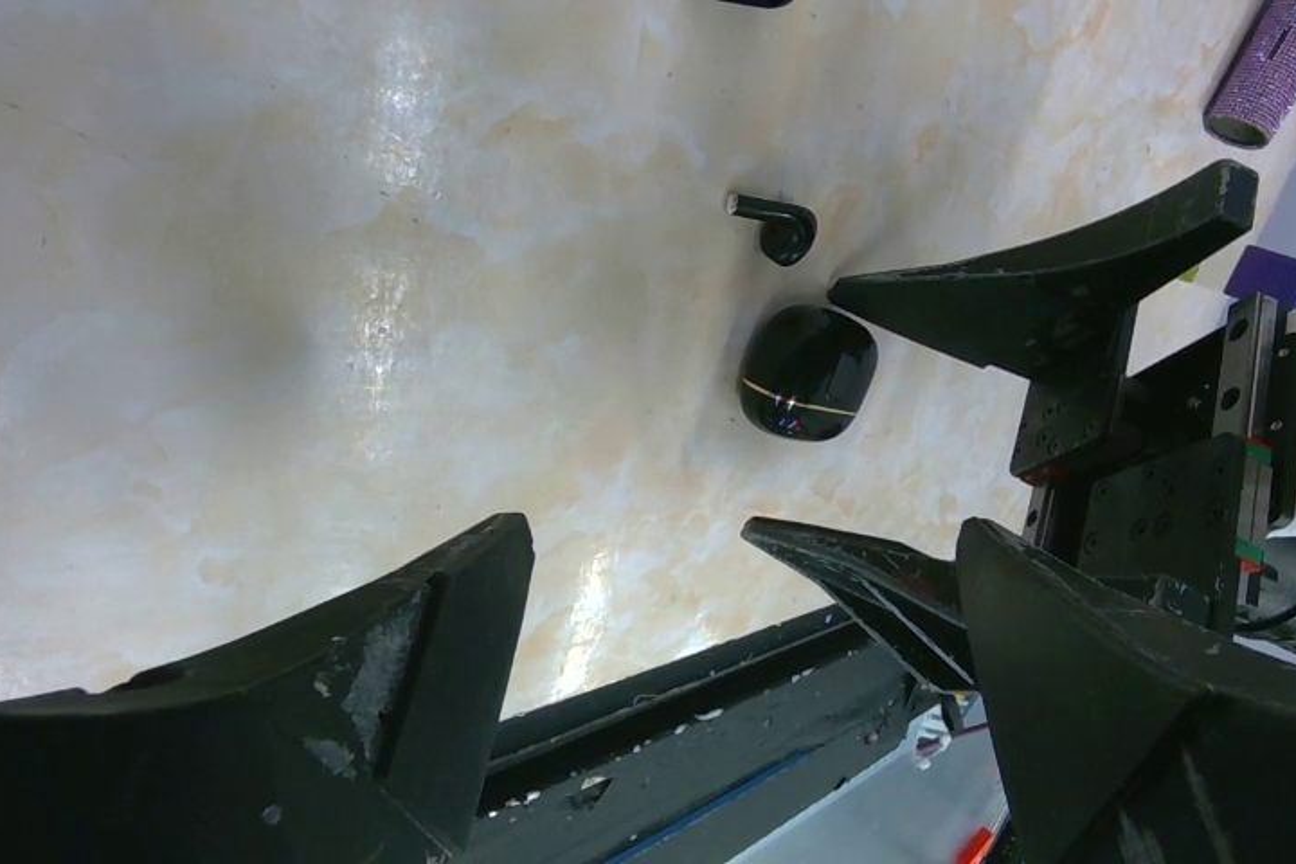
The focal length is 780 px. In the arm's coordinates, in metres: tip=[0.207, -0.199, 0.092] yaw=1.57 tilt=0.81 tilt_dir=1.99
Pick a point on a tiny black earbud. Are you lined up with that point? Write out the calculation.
Tiny black earbud: pixel (789, 225)
Where the gripper would land if lowered vertically: (516, 384)
Error right in the image ≈ 0.087 m
Error up in the image ≈ 0.024 m
Image right, in the arm's axes = (cos(yaw), sin(yaw)) = (cos(1.57), sin(1.57)) = (0.001, 1.000)
Image up, in the arm's axes = (-sin(yaw), cos(yaw)) = (-1.000, 0.001)
Move = error right × image right + error up × image up = 0.087 × (0.001, 1.000) + 0.024 × (-1.000, 0.001) = (-0.024, 0.087) m
Target = tip + move = (0.207, -0.199) + (-0.024, 0.087) = (0.183, -0.112) m
Distance to move = √((-0.024)² + 0.087²) = 0.090 m
Lined up (within 0.02 m)? 0.090 ≥ 0.02, so no
